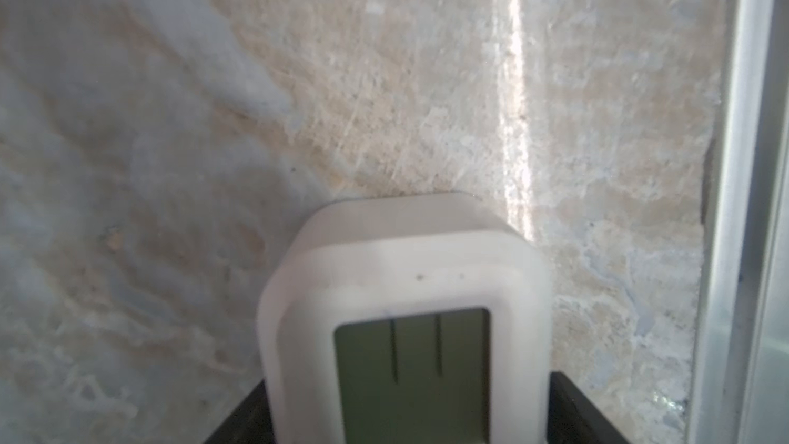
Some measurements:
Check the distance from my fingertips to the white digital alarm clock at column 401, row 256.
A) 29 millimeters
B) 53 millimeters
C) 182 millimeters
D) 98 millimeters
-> B)
